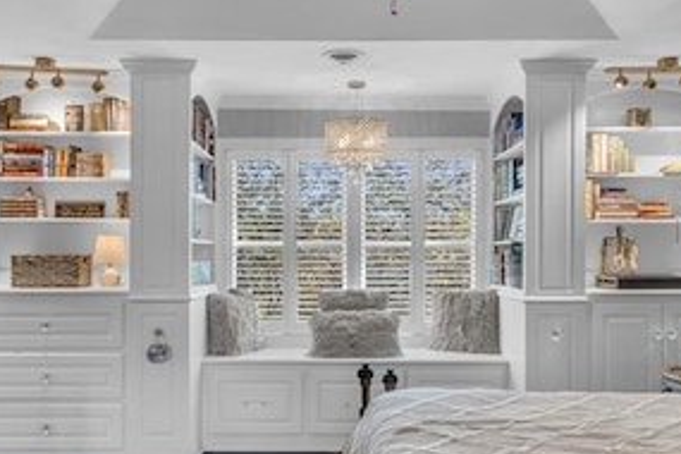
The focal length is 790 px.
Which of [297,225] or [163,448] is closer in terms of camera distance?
[163,448]

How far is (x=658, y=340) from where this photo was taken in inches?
196

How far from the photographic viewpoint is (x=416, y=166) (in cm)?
616

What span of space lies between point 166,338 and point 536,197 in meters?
2.49

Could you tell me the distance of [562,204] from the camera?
4.97 m

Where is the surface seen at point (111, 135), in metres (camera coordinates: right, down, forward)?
(-1.53, -0.61, 5.26)

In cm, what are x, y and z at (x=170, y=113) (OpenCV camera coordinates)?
(-107, -71, 496)

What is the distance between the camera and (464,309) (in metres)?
5.62

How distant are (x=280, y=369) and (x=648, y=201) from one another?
2722 mm

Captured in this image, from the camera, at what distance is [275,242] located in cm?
610

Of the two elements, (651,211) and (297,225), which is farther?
(297,225)

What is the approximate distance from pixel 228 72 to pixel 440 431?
3.36 metres

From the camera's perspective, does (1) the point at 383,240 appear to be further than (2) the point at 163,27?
Yes

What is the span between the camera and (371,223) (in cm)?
612

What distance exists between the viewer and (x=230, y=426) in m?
5.25

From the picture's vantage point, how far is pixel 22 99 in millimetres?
5410

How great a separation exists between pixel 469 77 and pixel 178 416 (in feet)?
9.75

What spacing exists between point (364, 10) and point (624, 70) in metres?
1.90

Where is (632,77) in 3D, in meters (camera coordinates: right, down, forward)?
(1.94, -0.99, 5.29)

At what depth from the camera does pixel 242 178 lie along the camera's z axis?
241 inches

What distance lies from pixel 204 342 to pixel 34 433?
1.22m
